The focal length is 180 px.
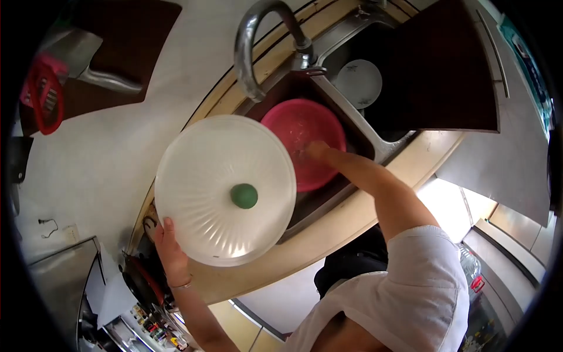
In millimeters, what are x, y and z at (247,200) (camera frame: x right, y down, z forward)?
(-69, 54, 316)

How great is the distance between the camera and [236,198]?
319 mm

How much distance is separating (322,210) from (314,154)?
16.4 centimetres

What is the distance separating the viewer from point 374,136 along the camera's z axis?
407 millimetres

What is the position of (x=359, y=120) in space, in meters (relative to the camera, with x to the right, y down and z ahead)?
(0.183, -0.124, 0.413)

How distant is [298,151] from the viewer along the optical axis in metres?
0.543

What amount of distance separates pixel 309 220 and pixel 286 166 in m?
0.157

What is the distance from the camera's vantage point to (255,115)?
521 millimetres

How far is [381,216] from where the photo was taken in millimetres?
251

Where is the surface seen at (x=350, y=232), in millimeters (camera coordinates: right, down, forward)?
(167, 162, 430)

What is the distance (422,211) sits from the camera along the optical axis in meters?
0.199

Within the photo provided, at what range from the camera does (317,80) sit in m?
0.420

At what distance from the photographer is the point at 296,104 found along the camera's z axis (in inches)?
21.52

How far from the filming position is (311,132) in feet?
1.886
